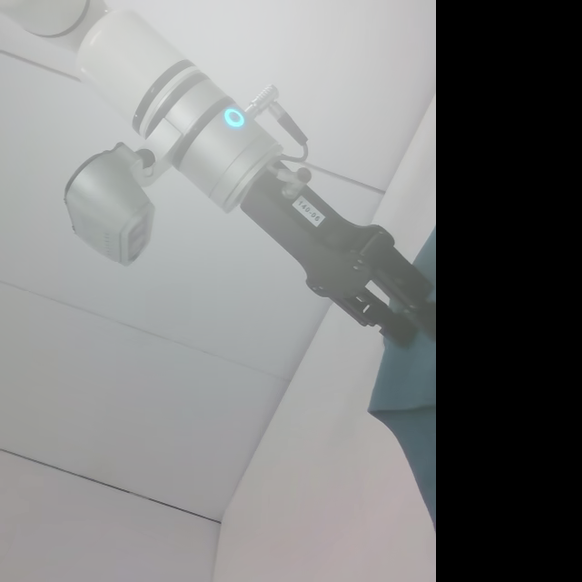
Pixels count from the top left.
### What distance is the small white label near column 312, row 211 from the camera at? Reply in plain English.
The small white label near column 312, row 211 appears at a camera distance of 16.2 inches.

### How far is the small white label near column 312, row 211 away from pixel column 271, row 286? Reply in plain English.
Pixel column 271, row 286 lies at a distance from the small white label near column 312, row 211 of about 22.1 inches.

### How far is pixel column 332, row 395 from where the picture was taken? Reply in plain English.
The depth of pixel column 332, row 395 is 29.7 inches.

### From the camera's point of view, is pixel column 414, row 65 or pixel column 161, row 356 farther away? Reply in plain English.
Seen from the camera, of pixel column 161, row 356 and pixel column 414, row 65 the further one is pixel column 161, row 356.

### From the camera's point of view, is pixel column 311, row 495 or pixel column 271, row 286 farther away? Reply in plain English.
In terms of distance to the camera, between pixel column 271, row 286 and pixel column 311, row 495 the larger belongs to pixel column 271, row 286.

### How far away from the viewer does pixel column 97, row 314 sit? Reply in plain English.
The depth at pixel column 97, row 314 is 40.7 inches.

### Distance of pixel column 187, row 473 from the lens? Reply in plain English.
The z-distance from the camera to pixel column 187, row 473 is 46.2 inches.

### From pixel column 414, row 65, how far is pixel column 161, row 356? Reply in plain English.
The vector from pixel column 414, row 65 to pixel column 161, row 356 has a length of 25.5 inches.

